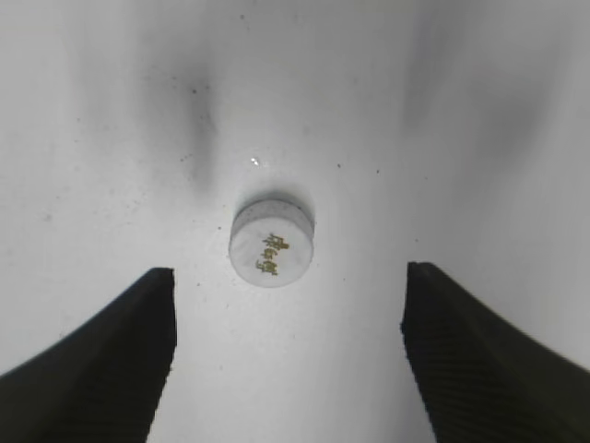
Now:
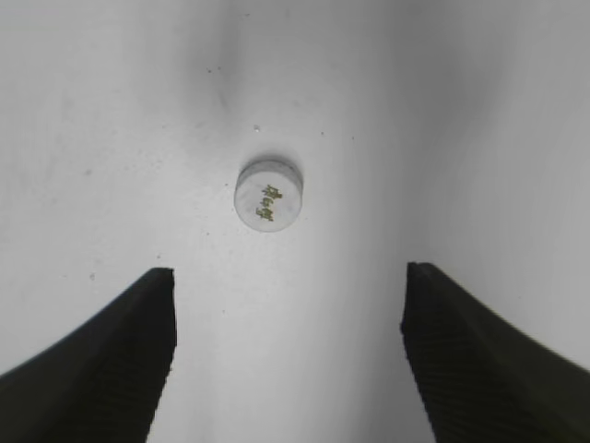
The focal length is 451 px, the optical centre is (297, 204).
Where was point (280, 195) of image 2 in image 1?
[286, 245]
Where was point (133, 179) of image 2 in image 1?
[102, 224]
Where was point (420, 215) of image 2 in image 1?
[460, 260]
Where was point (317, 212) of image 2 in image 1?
[332, 259]
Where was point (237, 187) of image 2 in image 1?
[232, 235]
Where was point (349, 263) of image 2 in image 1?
[372, 315]
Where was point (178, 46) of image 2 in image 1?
[149, 60]
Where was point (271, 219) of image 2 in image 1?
[275, 273]
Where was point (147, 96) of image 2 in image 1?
[114, 124]
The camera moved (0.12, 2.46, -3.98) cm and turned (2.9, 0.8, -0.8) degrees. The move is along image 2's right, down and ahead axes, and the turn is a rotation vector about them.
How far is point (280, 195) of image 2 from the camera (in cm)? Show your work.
Same point in image 1: (286, 245)
Lens distortion: small
With the camera's turn undone = (286, 245) rotated by (-2.9, -0.8, 0.8) degrees = (279, 268)
Shift in y = 268 − 195 = 73 px
Pixels from centre = 268 − 204 = 64 px
Depth = (focal length × move down − pixels from centre × move ahead) ÷ shift = (451 × 2.46 − 64 × (-3.98)) ÷ 73 = (1109.46 − (-254.72)) ÷ 73 = 1364.18 ÷ 73 = 18.7 cm
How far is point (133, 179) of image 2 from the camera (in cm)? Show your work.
Same point in image 1: (102, 224)
Lens distortion: small
With the camera's turn undone = (102, 224) rotated by (-2.9, -0.8, 0.8) degrees = (93, 244)
Shift in y = 244 − 179 = 65 px
Pixels from centre = 244 − 204 = 40 px
Depth = (focal length × move down − pixels from centre × move ahead) ÷ shift = (451 × 2.46 − 40 × (-3.98)) ÷ 65 = (1109.46 − (-159.2)) ÷ 65 = 1268.66 ÷ 65 = 19.5 cm
